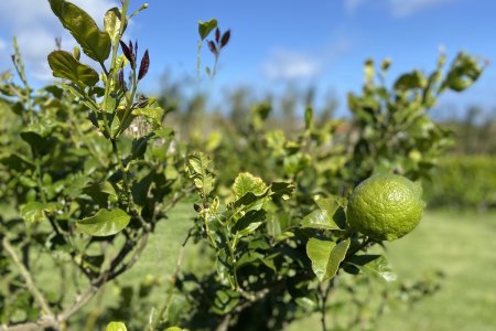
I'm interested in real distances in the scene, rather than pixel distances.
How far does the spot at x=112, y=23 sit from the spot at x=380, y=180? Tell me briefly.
About 301 mm apart.
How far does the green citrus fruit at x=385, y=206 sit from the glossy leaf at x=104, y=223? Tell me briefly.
About 286 mm apart.
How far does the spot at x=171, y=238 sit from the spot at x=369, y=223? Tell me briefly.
About 343 mm apart.
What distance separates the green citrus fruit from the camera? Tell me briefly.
Close to 755 mm.
